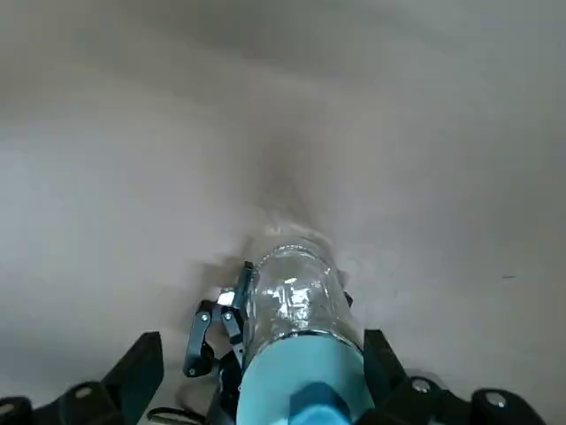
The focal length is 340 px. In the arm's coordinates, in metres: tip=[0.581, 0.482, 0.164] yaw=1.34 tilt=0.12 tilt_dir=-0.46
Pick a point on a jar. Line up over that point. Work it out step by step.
Jar: pixel (292, 297)
Where the gripper would land: (279, 235)
Gap right in the picture ~ 0.012 m
Gap up in the picture ~ -0.004 m
Picture right, in the arm's axes = (cos(yaw), sin(yaw)) = (cos(1.34), sin(1.34)) = (0.229, 0.973)
Picture up, in the arm's axes = (-sin(yaw), cos(yaw)) = (-0.973, 0.229)
Move = gap right * picture right + gap up * picture up = 0.012 * (0.229, 0.973) + (-0.004) * (-0.973, 0.229) = (0.007, 0.011) m
Goal = tip + move = (0.581, 0.482) + (0.007, 0.011) = (0.588, 0.493) m
Distance to move = sqrt(0.007**2 + 0.011**2) = 0.013 m
Lined up already (within 0.02 m)? 0.013 < 0.02, so yes
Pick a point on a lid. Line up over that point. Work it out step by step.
Lid: pixel (301, 382)
Where the gripper would land: (279, 235)
Gap right in the picture ~ 0.016 m
Gap up in the picture ~ -0.008 m
Picture right, in the arm's axes = (cos(yaw), sin(yaw)) = (cos(1.34), sin(1.34)) = (0.229, 0.973)
Picture up, in the arm's axes = (-sin(yaw), cos(yaw)) = (-0.973, 0.229)
Move = gap right * picture right + gap up * picture up = 0.016 * (0.229, 0.973) + (-0.008) * (-0.973, 0.229) = (0.011, 0.014) m
Goal = tip + move = (0.581, 0.482) + (0.011, 0.014) = (0.592, 0.496) m
Distance to move = sqrt(0.011**2 + 0.014**2) = 0.018 m
Lined up already (within 0.02 m)? 0.018 < 0.02, so yes
